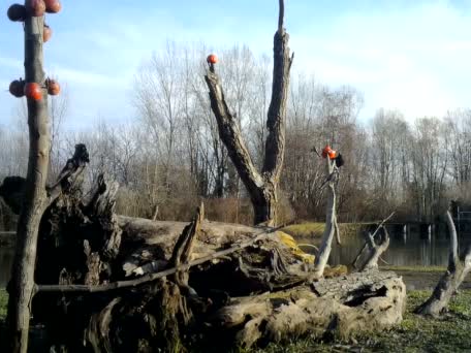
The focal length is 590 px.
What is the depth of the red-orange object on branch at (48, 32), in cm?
486.3
